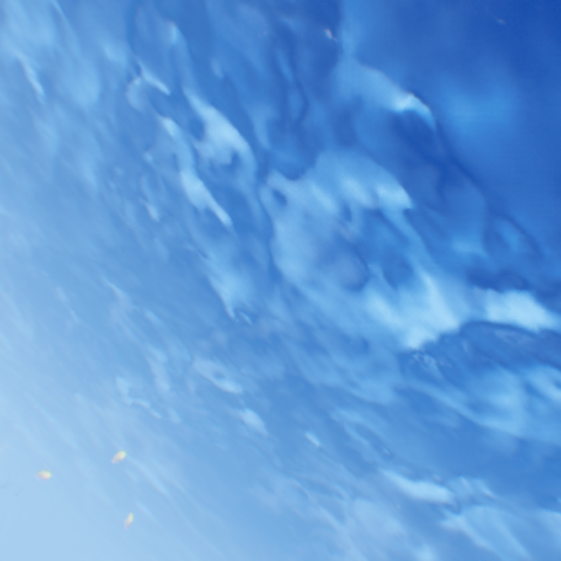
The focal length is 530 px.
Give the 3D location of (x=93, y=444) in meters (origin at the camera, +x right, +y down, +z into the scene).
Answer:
(-12.11, 10.55, 37.69)

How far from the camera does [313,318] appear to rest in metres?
14.5

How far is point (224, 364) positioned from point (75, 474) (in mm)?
34169

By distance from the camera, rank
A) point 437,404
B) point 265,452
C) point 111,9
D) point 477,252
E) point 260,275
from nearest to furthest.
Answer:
point 477,252, point 111,9, point 437,404, point 260,275, point 265,452

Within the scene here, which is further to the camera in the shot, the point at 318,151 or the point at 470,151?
the point at 318,151

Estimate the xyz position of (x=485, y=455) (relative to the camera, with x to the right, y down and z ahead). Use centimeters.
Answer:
(525, 439, 1351)

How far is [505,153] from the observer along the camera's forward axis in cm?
840

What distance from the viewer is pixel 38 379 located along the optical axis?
3642cm

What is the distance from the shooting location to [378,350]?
536 inches

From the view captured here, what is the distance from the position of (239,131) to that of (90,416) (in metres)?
26.9

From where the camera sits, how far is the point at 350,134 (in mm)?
10133

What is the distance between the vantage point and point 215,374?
2024 cm

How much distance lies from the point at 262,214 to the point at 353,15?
5678 mm

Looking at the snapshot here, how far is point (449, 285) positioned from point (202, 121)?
685cm

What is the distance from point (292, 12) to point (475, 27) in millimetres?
3460

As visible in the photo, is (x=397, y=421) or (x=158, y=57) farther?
(x=397, y=421)

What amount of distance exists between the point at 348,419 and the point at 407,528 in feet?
16.2

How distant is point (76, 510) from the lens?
2282 inches

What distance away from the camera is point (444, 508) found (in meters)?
16.2

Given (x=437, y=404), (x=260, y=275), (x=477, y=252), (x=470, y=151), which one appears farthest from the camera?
(x=260, y=275)

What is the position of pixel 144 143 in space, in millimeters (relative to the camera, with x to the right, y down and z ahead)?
(-3618, -3778, 14437)

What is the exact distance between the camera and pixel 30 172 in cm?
1967

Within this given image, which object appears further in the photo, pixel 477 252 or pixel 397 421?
pixel 397 421
